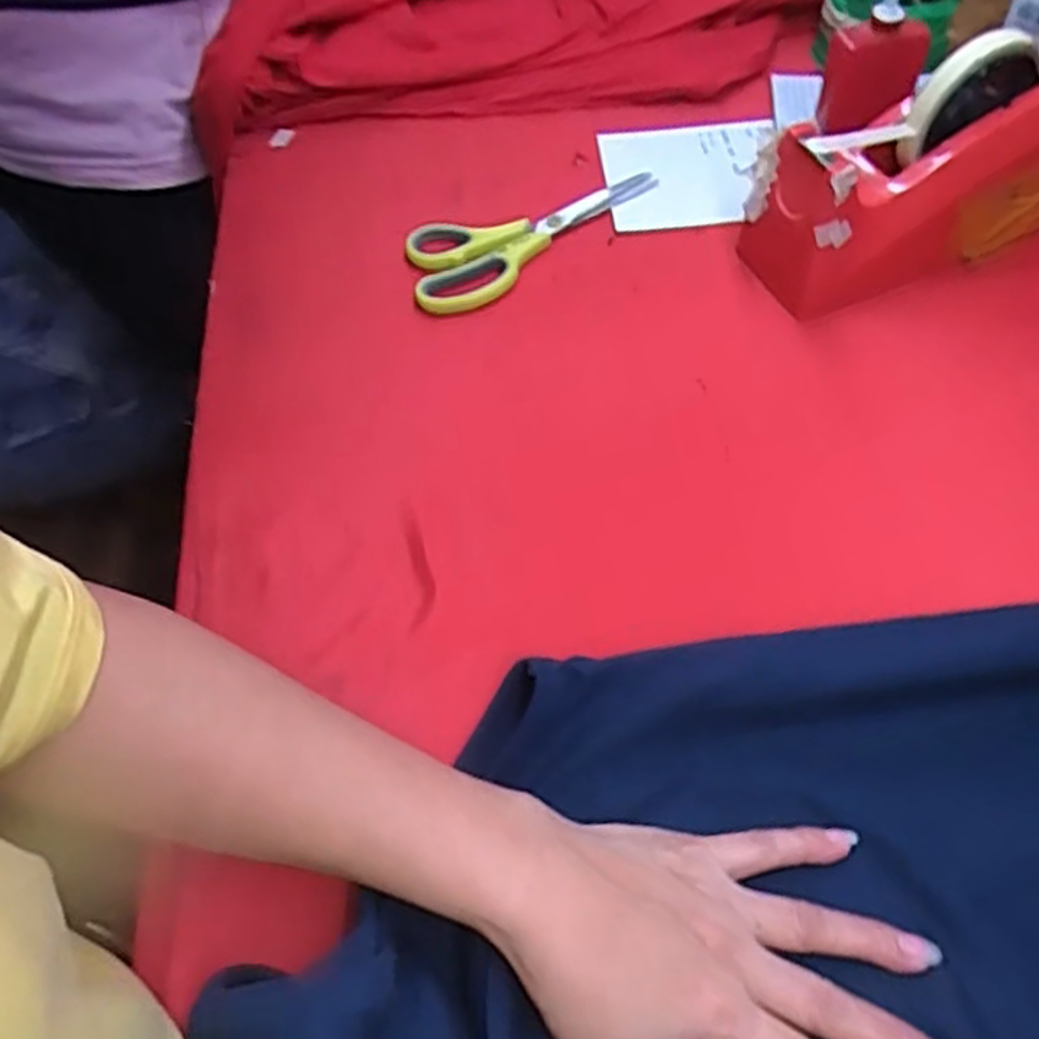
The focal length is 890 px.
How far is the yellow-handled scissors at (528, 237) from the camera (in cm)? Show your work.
Opposite edges: (404, 247), (658, 184)
Physical span across the line of sight ≈ 17.0 cm
Span in pixels = sqrt((658 - 404)^2 + (247 - 184)^2) = 262 px
Depth = focal length * physical span / span in pixels = 890 * 17.0 / 262 = 57.7 cm
